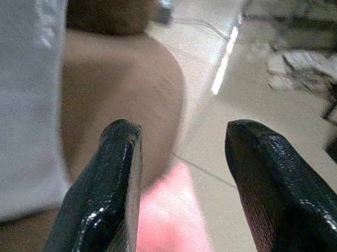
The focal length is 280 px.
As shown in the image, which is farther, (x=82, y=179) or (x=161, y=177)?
(x=161, y=177)

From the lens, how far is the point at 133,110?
49.8 cm

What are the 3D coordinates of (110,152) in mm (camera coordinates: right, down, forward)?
(-15, 6, 70)

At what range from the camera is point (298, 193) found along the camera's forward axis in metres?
0.061

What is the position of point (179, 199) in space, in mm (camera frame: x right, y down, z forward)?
(18, 127, 489)

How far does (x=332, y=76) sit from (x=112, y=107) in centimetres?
110.1

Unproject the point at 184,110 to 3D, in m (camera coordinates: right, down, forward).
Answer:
(0.033, -0.032, 0.594)

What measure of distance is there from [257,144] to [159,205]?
0.418 meters

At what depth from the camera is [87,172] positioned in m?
0.067

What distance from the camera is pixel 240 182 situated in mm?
93

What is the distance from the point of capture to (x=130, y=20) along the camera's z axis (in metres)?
0.664

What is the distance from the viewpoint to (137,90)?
53.2cm

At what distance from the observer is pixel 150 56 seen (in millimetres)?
635

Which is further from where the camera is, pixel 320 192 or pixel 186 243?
pixel 186 243

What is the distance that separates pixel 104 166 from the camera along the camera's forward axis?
2.60 inches

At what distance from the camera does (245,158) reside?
83 millimetres

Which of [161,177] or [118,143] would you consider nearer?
[118,143]

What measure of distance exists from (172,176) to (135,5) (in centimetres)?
40.6

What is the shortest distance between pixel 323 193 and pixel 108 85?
1.597ft

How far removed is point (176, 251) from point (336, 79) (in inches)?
43.94

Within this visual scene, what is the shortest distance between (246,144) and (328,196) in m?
0.025
